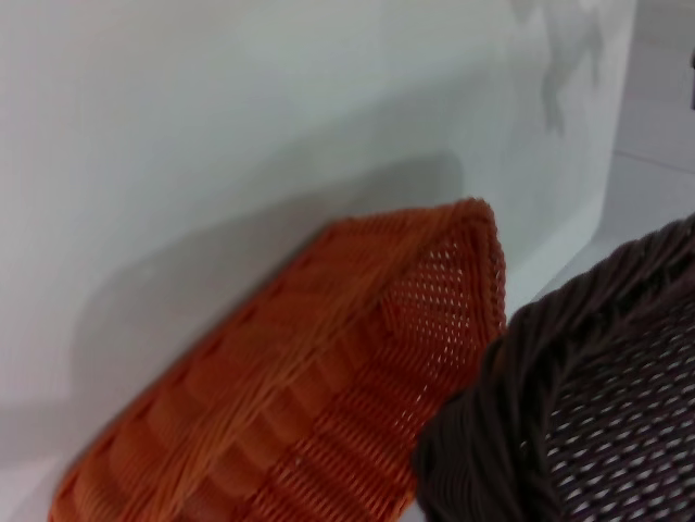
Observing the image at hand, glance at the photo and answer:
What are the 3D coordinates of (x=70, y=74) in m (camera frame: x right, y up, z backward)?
(-0.110, 0.073, -0.257)

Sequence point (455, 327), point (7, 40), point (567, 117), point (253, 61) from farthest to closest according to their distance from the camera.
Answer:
point (567, 117) → point (455, 327) → point (253, 61) → point (7, 40)

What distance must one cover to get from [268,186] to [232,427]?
134mm

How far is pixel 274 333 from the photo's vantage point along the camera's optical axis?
1.055 ft

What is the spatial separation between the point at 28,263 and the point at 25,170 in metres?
0.040

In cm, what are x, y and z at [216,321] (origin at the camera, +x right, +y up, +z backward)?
(-7.6, -3.2, -36.3)

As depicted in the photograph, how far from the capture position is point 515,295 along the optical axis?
25.56 inches

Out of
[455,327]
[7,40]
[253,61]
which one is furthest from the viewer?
[455,327]

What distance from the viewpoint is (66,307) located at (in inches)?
11.56

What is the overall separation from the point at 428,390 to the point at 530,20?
278mm

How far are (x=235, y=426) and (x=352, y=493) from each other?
17.2 centimetres

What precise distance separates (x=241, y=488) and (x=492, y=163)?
0.998 ft

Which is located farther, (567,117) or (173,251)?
(567,117)

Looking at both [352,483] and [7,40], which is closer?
[7,40]

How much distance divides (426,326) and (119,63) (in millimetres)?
255

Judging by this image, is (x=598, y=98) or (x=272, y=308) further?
(x=598, y=98)

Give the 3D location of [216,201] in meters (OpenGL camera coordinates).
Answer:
(-0.070, 0.031, -0.333)

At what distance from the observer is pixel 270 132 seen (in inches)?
13.50

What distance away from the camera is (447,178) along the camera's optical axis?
1.586ft

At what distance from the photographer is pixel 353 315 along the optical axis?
310 millimetres

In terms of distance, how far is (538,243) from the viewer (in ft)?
2.110

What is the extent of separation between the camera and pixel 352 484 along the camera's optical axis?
0.430 metres

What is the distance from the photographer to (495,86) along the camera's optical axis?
19.04 inches
